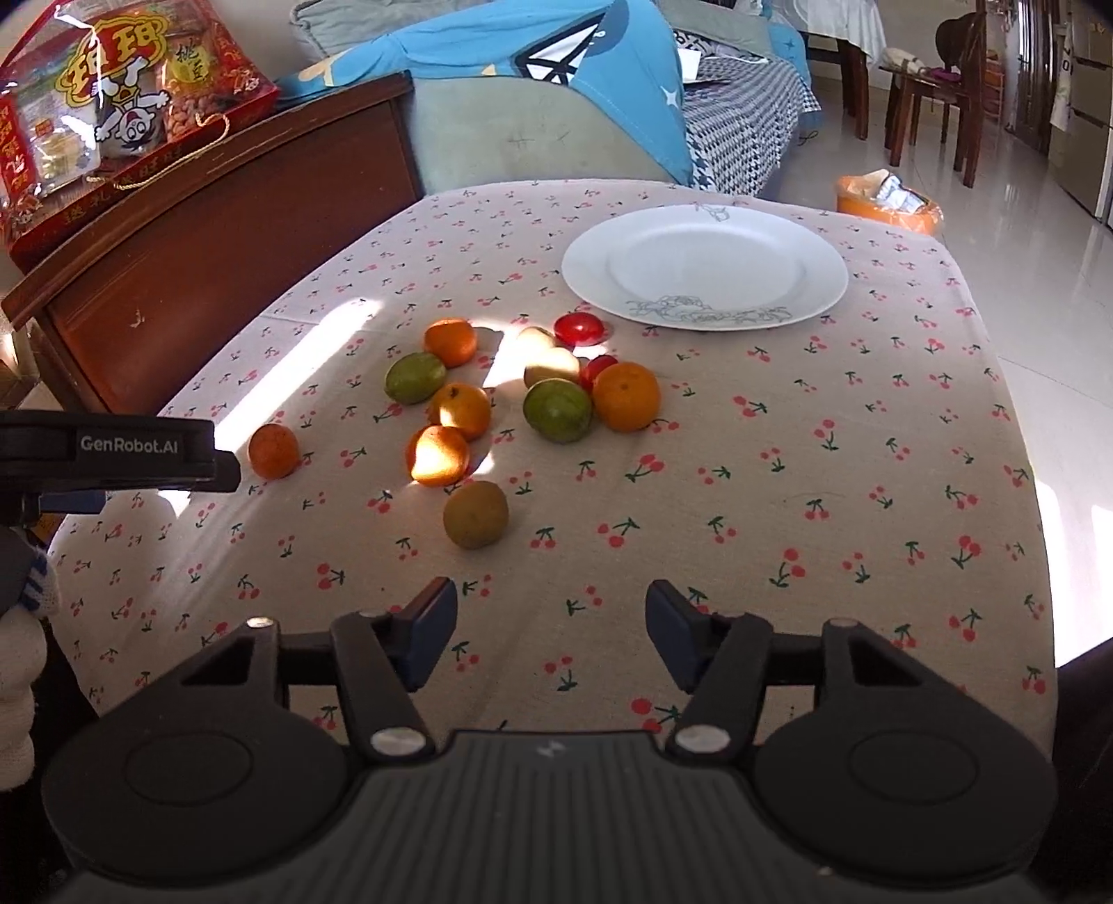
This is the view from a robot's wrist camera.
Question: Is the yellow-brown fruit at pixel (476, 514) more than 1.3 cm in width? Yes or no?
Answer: Yes.

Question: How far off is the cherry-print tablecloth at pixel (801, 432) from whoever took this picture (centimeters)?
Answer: About 23.3 cm.

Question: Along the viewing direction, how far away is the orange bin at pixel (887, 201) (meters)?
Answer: About 0.623 m.

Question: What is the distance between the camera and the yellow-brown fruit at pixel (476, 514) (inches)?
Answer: About 8.2 in.

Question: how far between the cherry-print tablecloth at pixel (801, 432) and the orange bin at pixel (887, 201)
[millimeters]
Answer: About 707 mm.

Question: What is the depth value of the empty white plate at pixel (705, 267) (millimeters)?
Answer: About 344 mm.

